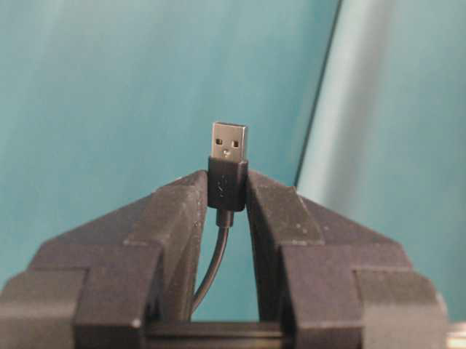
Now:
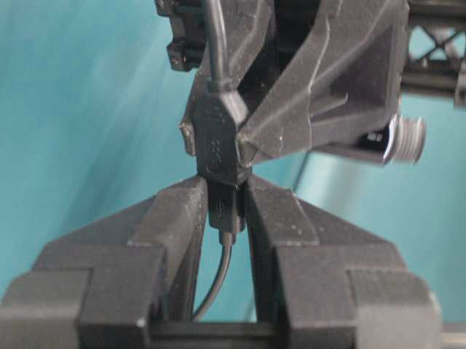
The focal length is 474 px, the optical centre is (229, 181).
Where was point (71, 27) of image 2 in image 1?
out of view
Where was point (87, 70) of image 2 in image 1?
out of view
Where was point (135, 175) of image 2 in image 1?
[144, 86]
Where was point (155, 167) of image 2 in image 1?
[162, 78]
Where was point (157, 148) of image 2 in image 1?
[161, 58]
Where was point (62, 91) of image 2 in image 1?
out of view
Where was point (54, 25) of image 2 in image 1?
out of view
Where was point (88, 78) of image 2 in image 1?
out of view
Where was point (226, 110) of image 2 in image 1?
moved
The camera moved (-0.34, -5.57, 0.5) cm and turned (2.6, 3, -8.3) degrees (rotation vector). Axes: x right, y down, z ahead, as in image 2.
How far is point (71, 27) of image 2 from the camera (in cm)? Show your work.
Same point in image 1: out of view, so can't triangulate
Depth ≈ 23.6 cm
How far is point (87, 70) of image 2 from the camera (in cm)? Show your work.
Same point in image 1: out of view, so can't triangulate
Depth ≈ 25.3 cm
